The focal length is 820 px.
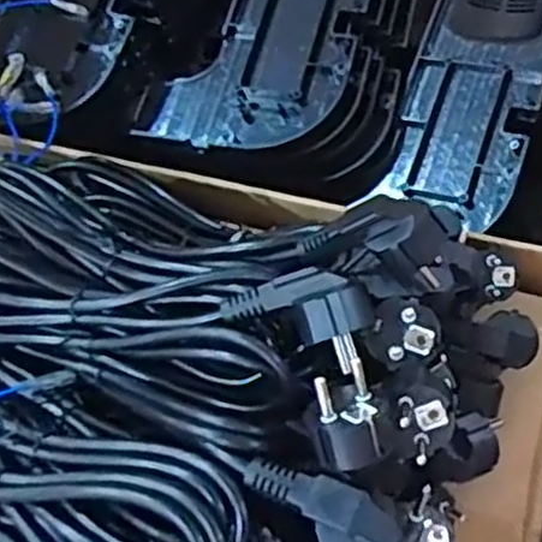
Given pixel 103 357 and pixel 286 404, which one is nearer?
pixel 286 404

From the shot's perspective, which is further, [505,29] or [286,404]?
[505,29]

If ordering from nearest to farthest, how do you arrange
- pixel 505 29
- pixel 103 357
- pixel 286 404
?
1. pixel 286 404
2. pixel 103 357
3. pixel 505 29

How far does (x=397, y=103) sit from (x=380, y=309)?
0.977ft

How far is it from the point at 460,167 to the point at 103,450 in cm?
34.8

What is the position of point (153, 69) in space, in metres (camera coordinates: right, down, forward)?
(-0.097, -0.169, 0.691)

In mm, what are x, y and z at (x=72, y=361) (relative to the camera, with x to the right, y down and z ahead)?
(-100, 45, 448)

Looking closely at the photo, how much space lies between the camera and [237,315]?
1.307ft

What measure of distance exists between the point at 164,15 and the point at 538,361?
41.2 centimetres

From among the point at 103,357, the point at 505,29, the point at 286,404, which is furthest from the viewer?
the point at 505,29

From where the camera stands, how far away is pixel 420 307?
402 mm

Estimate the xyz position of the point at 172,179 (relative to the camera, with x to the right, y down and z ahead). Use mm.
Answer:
(-67, -64, 580)

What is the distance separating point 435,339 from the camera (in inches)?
15.66

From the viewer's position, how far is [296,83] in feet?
2.111

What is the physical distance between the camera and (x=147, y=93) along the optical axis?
2.241ft

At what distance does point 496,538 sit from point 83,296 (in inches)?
11.12

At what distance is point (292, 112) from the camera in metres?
0.635

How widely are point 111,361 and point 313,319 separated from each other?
4.69 inches

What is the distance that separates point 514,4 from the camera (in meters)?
0.660

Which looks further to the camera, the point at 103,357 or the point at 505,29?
the point at 505,29

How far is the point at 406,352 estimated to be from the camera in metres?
0.396

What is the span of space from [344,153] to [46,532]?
345 mm

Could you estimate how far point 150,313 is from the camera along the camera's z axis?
0.443 metres
